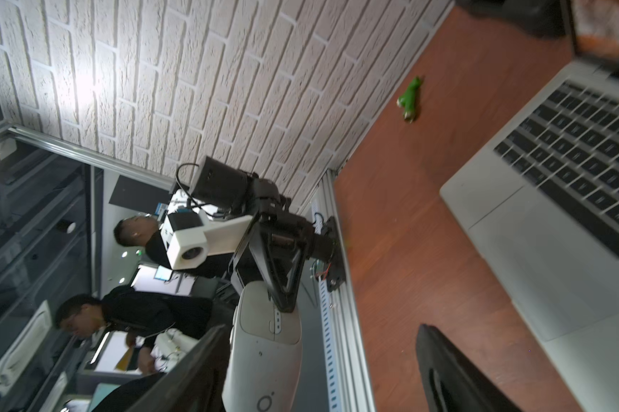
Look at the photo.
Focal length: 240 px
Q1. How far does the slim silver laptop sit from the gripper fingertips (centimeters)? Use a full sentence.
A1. The gap between the jaw tips and the slim silver laptop is about 29.6 cm.

